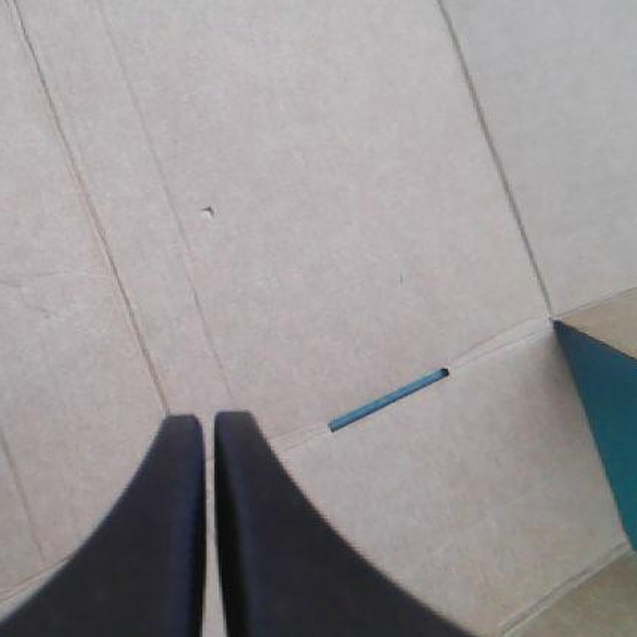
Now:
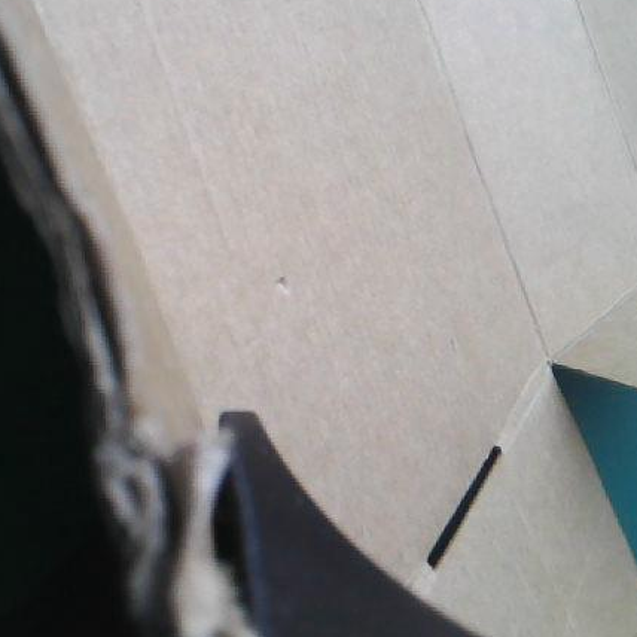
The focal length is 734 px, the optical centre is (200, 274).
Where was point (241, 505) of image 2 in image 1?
on the gripper
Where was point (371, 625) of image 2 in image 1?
on the gripper
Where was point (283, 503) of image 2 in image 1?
on the gripper
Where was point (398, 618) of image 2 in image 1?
on the gripper
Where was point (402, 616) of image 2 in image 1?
on the gripper
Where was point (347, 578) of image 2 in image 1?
on the gripper
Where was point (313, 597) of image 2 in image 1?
on the gripper
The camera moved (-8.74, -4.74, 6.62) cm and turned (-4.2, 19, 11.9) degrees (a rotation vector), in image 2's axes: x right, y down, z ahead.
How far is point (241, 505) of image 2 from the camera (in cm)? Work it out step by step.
Same point in image 1: it moves with the camera, so can't triangulate
Depth ≈ 8.8 cm
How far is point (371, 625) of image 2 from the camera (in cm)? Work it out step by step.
Same point in image 1: it moves with the camera, so can't triangulate
Depth ≈ 6.3 cm
